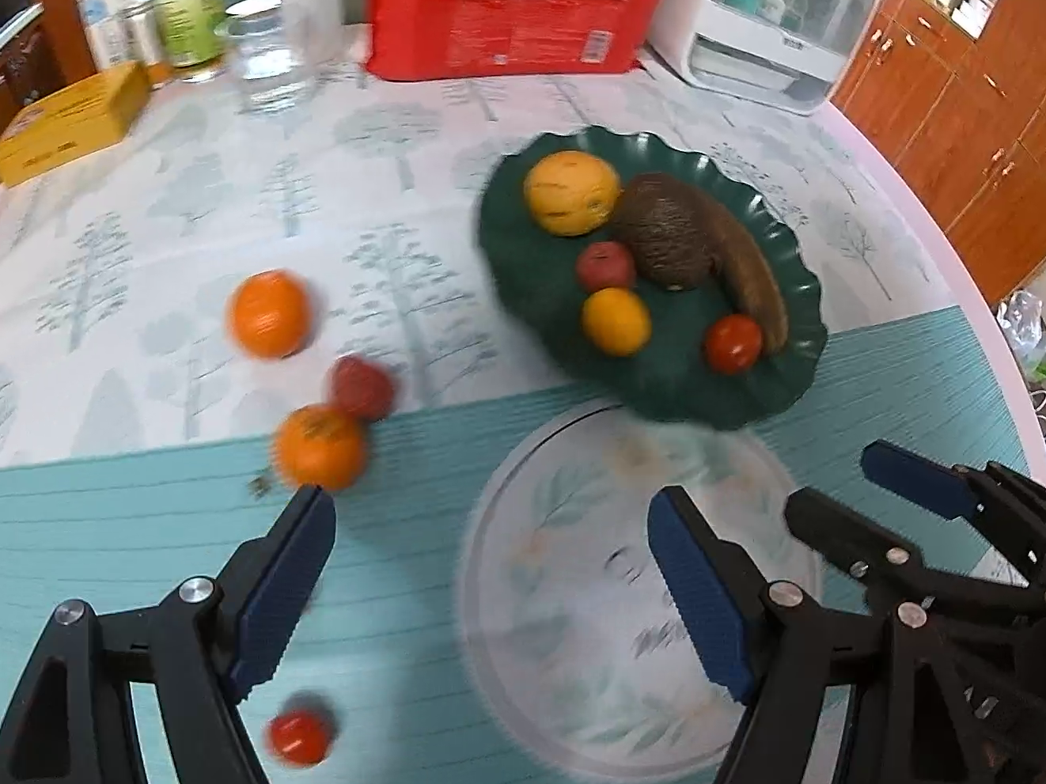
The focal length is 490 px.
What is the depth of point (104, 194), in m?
0.297
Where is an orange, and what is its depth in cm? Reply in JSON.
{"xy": [270, 313], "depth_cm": 22.1}
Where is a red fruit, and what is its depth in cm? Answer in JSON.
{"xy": [363, 388], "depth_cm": 21.1}
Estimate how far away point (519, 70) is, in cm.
40.7
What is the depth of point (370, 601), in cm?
19.3
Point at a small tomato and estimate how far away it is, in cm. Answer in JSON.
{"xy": [298, 738], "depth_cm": 14.1}
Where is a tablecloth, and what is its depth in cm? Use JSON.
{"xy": [172, 210], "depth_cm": 29.1}
